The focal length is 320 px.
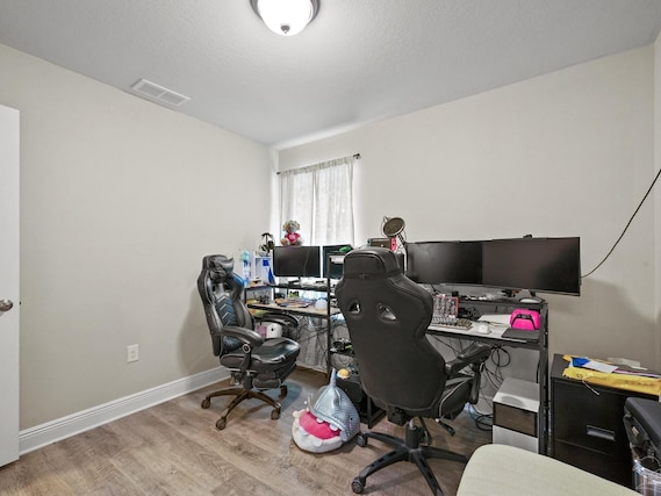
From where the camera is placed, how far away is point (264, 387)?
7.52 ft

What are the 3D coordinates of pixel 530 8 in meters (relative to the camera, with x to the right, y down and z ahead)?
(1.06, -1.27, 1.70)

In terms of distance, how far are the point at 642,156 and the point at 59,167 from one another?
12.7 feet

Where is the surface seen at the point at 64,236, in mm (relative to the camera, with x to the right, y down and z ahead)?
(-1877, -82, 2206)

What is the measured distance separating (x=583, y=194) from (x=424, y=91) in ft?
4.51

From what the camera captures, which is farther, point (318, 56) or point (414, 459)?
point (318, 56)

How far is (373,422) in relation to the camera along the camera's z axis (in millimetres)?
2294

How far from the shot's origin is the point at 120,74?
7.54 feet

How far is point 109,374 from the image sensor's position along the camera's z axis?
2414mm

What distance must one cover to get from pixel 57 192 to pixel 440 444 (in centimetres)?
311

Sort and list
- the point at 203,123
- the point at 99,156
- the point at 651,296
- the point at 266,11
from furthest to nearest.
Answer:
the point at 203,123
the point at 99,156
the point at 651,296
the point at 266,11

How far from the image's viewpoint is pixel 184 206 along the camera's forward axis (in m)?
2.95

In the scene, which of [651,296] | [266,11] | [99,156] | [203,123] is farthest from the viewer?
[203,123]

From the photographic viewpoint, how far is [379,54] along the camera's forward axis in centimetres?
207

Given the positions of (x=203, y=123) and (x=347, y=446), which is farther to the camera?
(x=203, y=123)

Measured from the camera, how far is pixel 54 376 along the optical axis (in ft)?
7.02

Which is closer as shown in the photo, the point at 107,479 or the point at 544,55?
the point at 107,479

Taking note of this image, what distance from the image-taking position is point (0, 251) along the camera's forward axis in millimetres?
1833

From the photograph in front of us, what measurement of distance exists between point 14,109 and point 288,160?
2427mm

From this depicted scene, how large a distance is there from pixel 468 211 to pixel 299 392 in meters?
2.16

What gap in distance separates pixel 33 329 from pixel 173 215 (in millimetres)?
1274

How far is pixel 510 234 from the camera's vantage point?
2457 millimetres

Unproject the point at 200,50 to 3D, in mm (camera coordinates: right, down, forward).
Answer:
(-838, -1269, 2024)
